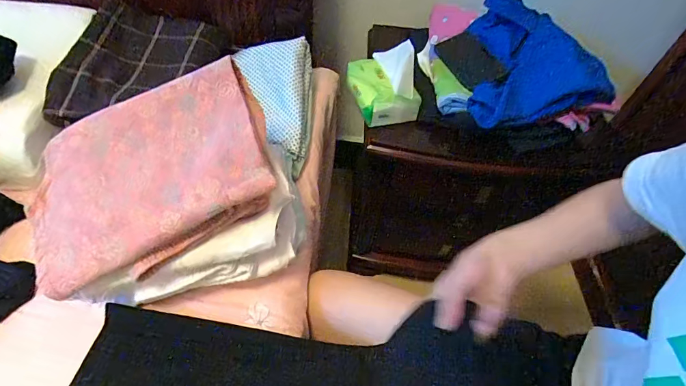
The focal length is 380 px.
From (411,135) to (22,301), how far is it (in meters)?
0.623

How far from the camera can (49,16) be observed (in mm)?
704

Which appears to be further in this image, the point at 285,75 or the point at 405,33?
the point at 405,33

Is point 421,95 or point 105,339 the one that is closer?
point 105,339

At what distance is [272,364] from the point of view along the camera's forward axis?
1.575 ft

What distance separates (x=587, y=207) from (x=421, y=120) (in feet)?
1.101

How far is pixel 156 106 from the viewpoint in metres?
0.472

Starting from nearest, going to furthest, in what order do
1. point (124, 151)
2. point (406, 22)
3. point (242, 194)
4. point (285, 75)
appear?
point (242, 194), point (124, 151), point (285, 75), point (406, 22)

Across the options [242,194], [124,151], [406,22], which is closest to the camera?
[242,194]

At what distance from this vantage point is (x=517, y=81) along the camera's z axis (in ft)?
2.291

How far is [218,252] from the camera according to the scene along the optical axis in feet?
1.419

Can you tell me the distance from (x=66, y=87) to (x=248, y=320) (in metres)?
0.448

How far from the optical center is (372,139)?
2.254 feet

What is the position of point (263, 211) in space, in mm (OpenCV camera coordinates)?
(-94, 21, 449)

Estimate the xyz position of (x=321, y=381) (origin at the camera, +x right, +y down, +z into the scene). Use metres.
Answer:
(-0.027, 0.234, 0.474)

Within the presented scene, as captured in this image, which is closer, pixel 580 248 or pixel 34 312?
pixel 580 248

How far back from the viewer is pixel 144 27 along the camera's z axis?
69.1cm

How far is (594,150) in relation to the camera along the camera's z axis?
71.5 centimetres

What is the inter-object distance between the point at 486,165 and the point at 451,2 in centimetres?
36.1

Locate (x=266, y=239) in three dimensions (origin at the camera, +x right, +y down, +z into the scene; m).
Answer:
(-0.090, 0.055, 0.448)

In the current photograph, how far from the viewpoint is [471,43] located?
751 mm

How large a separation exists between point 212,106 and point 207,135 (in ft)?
0.140

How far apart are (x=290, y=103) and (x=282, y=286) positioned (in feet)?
1.013
